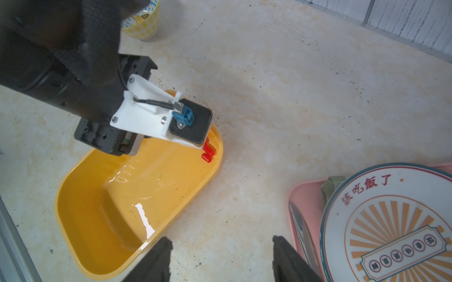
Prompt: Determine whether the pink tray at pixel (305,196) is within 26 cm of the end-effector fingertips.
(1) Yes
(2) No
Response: 1

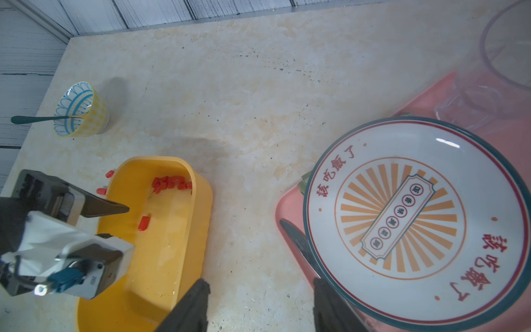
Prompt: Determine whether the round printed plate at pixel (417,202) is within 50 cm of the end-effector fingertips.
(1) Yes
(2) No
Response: 1

